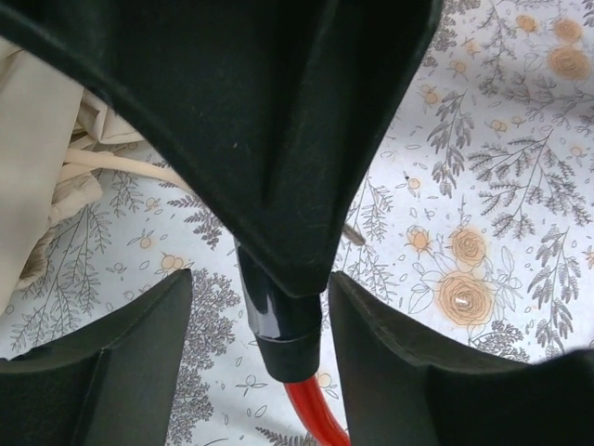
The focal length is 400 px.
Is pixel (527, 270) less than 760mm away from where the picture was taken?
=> yep
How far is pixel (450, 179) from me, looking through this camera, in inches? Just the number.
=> 13.4
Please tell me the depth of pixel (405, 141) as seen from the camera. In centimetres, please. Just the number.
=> 35.0
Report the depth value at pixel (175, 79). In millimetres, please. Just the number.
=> 71
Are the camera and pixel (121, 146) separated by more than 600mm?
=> nope
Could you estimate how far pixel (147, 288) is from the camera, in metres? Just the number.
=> 0.287
